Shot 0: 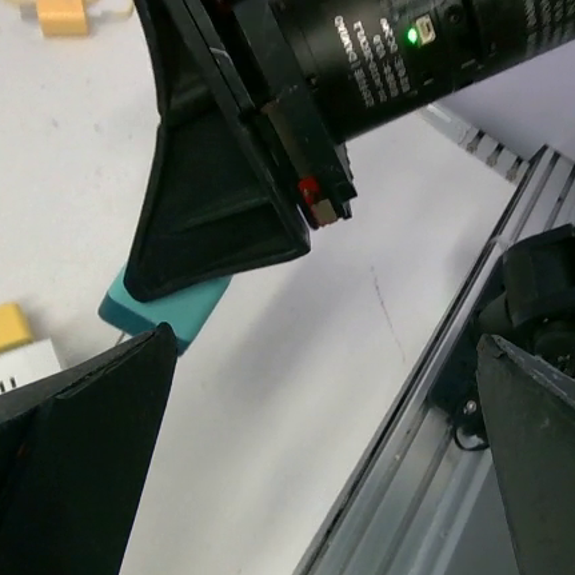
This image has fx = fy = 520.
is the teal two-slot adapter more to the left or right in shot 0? Left.
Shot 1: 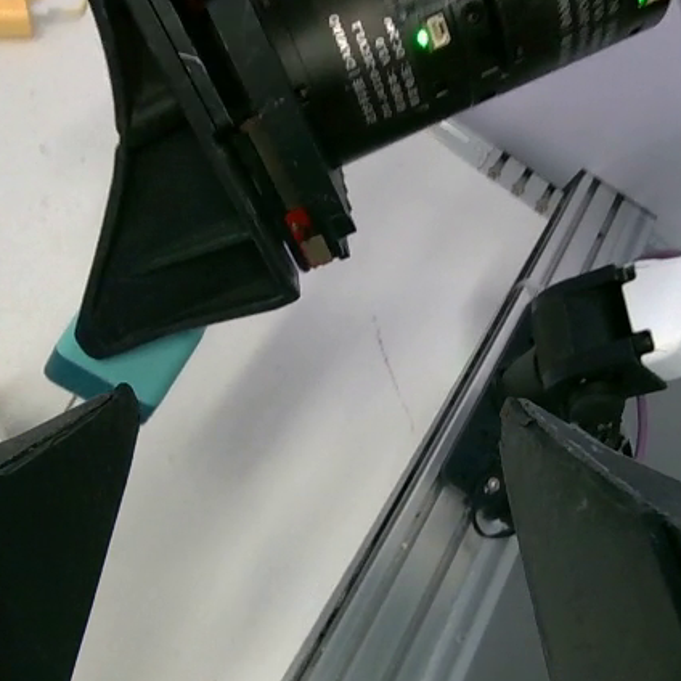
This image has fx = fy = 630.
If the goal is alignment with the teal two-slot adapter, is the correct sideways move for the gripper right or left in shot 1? Left.
